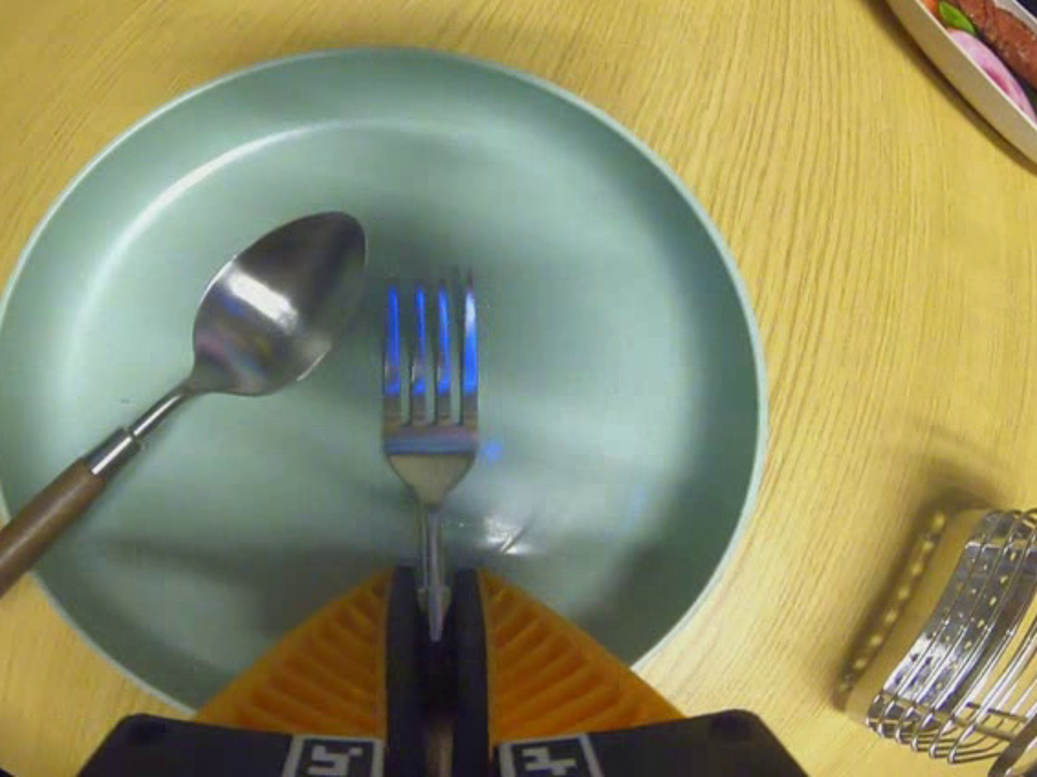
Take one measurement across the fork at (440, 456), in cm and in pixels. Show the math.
Actual span: about 2.3 cm
Edges: (385, 456), (475, 456)
Span in pixels = 475 - 385 = 90 px
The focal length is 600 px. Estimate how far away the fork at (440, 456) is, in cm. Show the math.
Distance from the camera = focal length * actual span / span in pixels = 600 * 2.3 / 90 = 15.3 cm
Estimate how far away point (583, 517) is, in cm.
14.7
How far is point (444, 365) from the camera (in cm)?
15.4
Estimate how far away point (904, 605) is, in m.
0.139
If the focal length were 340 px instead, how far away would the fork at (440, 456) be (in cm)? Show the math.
Distance from the camera = focal length * actual span / span in pixels = 340 * 2.3 / 90 = 8.7 cm
